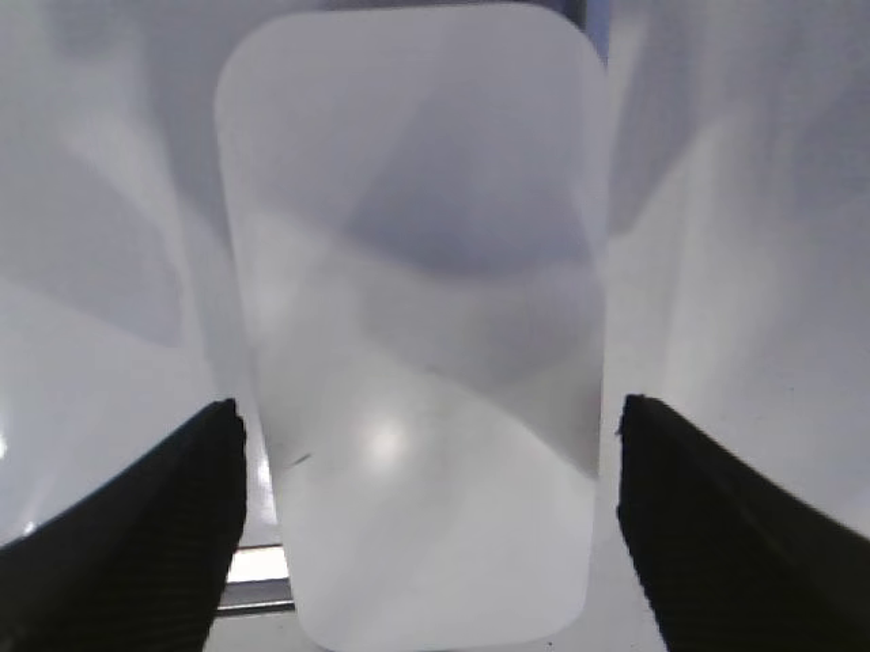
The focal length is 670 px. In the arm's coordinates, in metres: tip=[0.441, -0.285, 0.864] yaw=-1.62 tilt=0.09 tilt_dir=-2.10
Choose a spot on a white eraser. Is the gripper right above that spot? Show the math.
White eraser: at (415, 328)
Going straight down, the gripper lands at: (428, 422)
Offset right in the picture ≈ -0.002 m
Offset up in the picture ≈ 0.018 m
Picture right, in the arm's axes = (cos(yaw), sin(yaw)) = (cos(-1.62), sin(-1.62)) = (-0.049, -0.999)
Picture up, in the arm's axes = (-sin(yaw), cos(yaw)) = (0.999, -0.049)
Move = offset right × picture right + offset up × picture up = -0.002 × (-0.049, -0.999) + 0.018 × (0.999, -0.049) = (0.018, 0.001) m
Goal = tip + move = (0.441, -0.285) + (0.018, 0.001) = (0.459, -0.284) m
Length of the move = √(0.018² + 0.001²) = 0.018 m
Lined up (within 0.02 m)? 0.018 < 0.02, so yes
